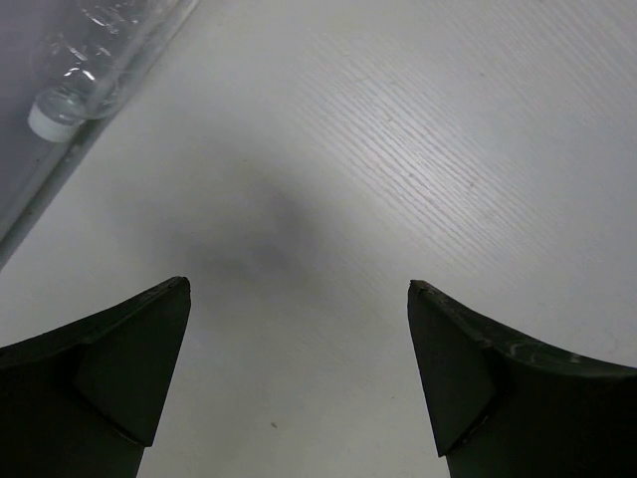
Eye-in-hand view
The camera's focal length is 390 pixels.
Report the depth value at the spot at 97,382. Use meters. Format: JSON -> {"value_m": 0.088}
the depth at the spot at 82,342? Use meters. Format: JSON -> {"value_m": 0.085}
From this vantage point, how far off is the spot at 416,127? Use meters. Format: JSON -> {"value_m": 0.275}
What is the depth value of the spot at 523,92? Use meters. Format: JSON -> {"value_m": 0.266}
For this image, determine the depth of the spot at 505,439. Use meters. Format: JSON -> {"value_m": 0.074}
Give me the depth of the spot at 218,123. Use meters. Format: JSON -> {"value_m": 0.282}
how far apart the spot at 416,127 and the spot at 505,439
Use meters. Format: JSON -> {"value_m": 0.236}
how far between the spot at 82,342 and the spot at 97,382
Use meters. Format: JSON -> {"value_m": 0.011}
